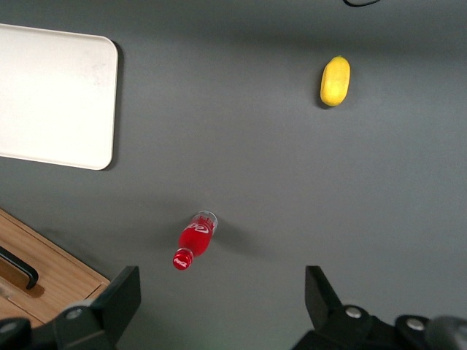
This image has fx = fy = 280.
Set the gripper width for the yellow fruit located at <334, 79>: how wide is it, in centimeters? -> My estimate is 4.9 cm.
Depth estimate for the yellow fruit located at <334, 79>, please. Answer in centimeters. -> It's roughly 50.2 cm from the lens.
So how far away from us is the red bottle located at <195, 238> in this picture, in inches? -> Roughly 18.8 in from the viewpoint.
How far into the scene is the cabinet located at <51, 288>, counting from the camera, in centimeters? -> That's 53.8 cm.
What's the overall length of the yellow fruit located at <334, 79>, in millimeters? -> Roughly 90 mm at its longest.
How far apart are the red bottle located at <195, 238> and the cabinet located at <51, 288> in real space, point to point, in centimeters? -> About 31.6 cm.
